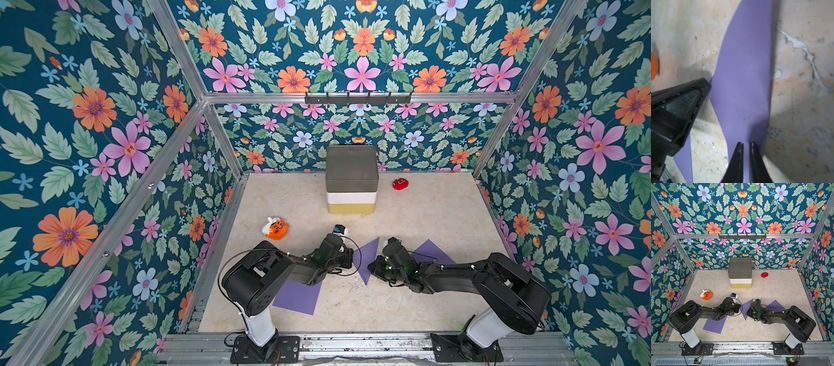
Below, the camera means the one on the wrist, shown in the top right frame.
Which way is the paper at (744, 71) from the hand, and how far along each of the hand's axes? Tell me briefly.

Shift 0.0 inches to the right, 2.3 inches up and 1.3 inches forward.

